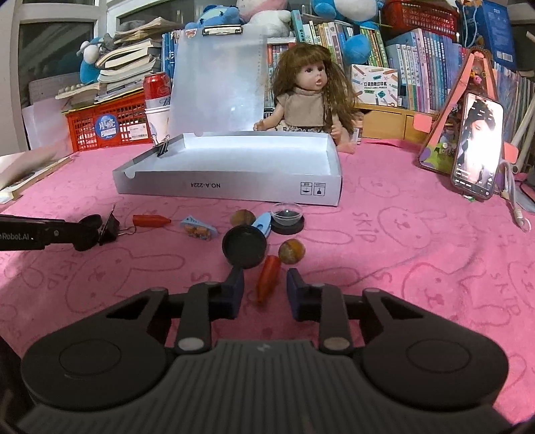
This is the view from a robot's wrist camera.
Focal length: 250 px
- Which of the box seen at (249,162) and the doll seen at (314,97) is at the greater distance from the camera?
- the doll
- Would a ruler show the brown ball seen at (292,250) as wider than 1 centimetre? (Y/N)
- Y
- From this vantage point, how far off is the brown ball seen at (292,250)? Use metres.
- approximately 0.187 metres
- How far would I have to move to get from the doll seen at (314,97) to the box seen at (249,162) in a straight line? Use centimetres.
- approximately 20.8 centimetres
